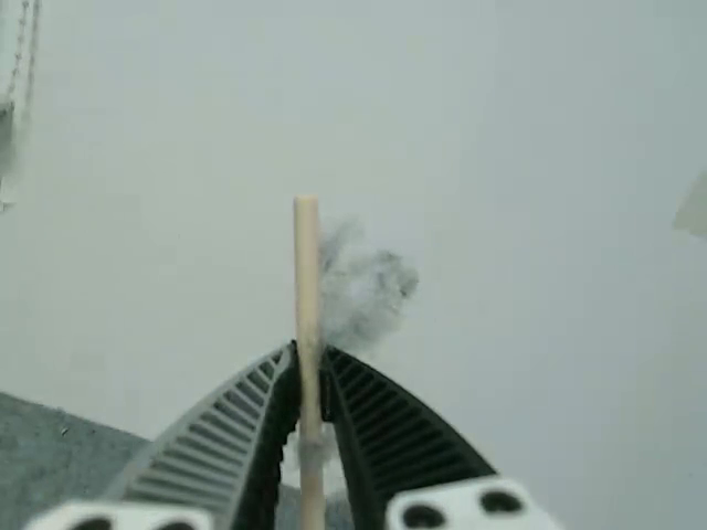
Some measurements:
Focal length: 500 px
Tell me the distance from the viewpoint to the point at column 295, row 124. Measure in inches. Looks like 13.9 in.
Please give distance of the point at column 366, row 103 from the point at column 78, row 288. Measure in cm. Approximately 27.4 cm.
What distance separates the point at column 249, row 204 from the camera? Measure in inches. That's 14.7 in.
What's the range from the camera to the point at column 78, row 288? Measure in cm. The point at column 78, row 288 sits about 41.3 cm away.
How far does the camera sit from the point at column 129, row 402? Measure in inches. Close to 17.6 in.
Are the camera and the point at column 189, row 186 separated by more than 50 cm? No
